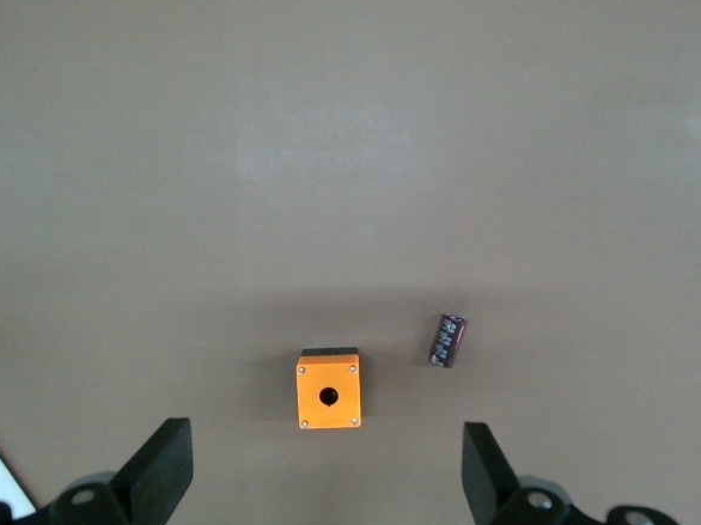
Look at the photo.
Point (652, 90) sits 54.2 centimetres from the camera.
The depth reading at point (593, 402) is 58.8 centimetres.
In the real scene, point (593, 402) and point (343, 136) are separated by 46.5 centimetres, point to point.
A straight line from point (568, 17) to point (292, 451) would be 63.1 centimetres long.
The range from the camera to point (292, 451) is 60.0 centimetres.
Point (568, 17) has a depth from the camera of 53.3 centimetres.
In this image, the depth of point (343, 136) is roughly 55.3 centimetres.
